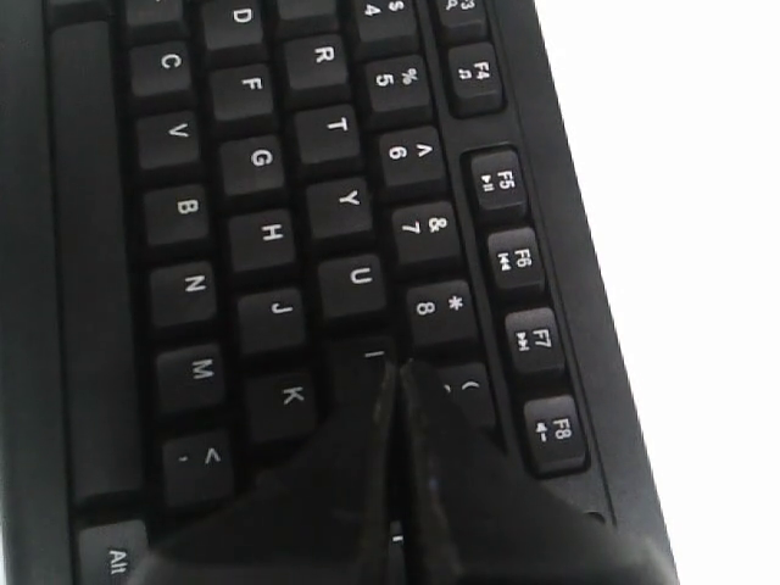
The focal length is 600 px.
How far must I push the gripper forward so the fingertips line up with the keyboard located at x=269, y=160 (cm)? Number only.
4.4

Estimate the left/right move needed to align the gripper with the keyboard located at x=269, y=160. Answer in cm.
left by 3.0

How far is the keyboard located at x=269, y=160 displaced vertically from the end effector's aim, in the end effector frame (cm)?
up by 4.8

